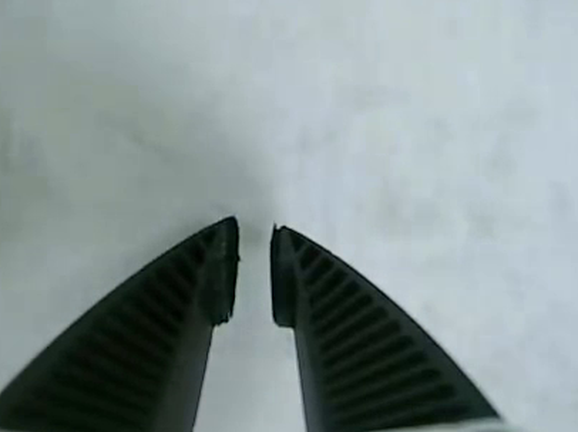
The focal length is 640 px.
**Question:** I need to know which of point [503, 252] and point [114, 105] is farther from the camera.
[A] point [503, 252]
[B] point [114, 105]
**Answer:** [A] point [503, 252]

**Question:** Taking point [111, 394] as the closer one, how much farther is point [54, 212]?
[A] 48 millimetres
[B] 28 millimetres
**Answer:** [A] 48 millimetres

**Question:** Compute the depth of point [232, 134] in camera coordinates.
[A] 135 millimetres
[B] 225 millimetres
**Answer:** [A] 135 millimetres

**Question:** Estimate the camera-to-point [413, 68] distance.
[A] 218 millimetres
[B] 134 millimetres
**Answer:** [B] 134 millimetres

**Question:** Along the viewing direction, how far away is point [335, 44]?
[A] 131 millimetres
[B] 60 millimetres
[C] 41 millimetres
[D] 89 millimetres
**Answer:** [A] 131 millimetres

